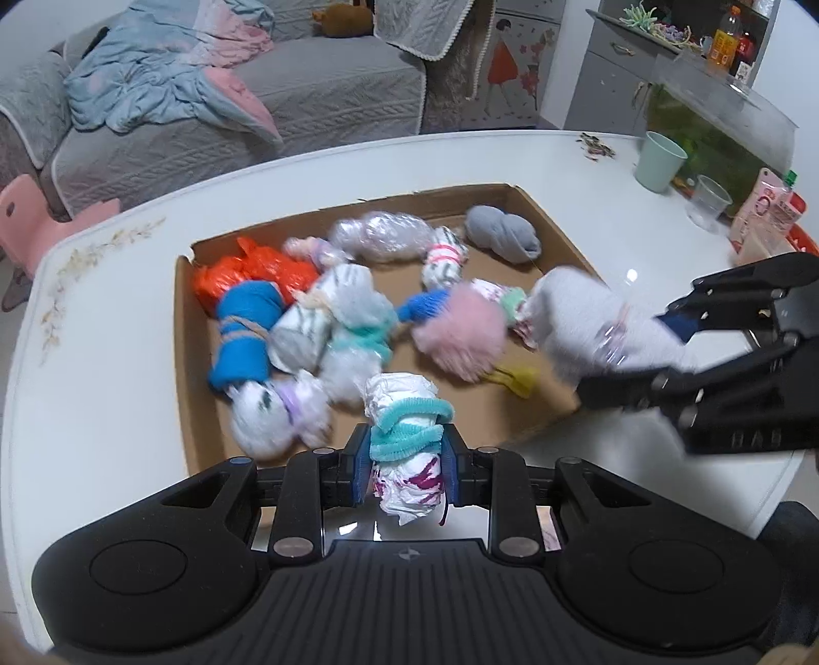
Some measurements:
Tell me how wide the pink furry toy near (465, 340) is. 5.2 centimeters
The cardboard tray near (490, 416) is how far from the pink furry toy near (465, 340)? 6.1 centimeters
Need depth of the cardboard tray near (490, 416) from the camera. 26.6 centimeters
